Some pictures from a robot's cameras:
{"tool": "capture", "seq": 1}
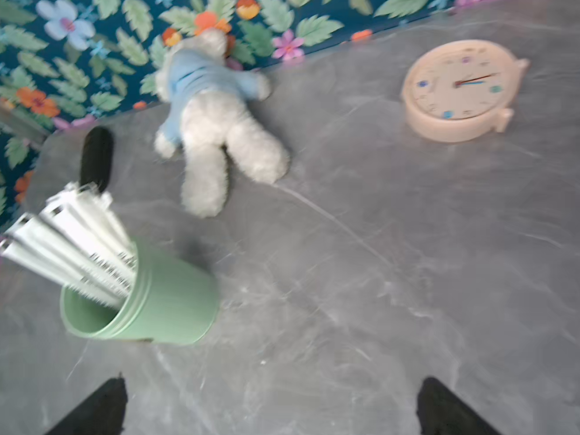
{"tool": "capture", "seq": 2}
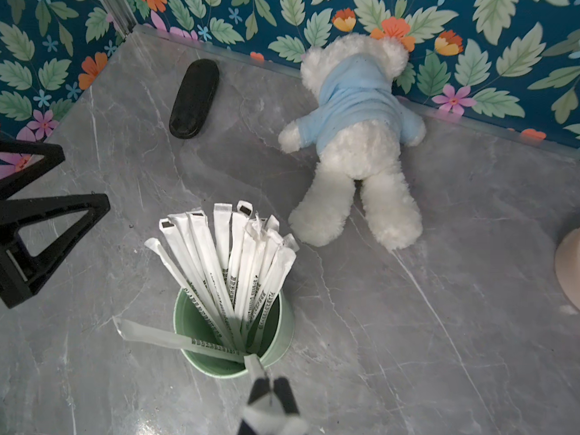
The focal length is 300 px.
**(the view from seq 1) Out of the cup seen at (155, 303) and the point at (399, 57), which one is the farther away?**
point at (399, 57)

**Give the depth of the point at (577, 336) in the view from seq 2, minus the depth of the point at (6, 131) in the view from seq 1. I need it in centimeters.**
-31.4

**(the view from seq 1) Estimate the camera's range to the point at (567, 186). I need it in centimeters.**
34.7

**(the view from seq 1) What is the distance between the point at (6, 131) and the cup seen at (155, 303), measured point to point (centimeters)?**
76.5

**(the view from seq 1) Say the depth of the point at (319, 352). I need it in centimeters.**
35.3

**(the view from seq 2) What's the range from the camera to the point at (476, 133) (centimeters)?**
49.8

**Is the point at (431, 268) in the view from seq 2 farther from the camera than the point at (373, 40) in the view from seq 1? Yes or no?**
No.

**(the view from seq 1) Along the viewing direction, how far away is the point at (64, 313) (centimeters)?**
29.3

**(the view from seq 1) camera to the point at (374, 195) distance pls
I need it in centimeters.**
40.9

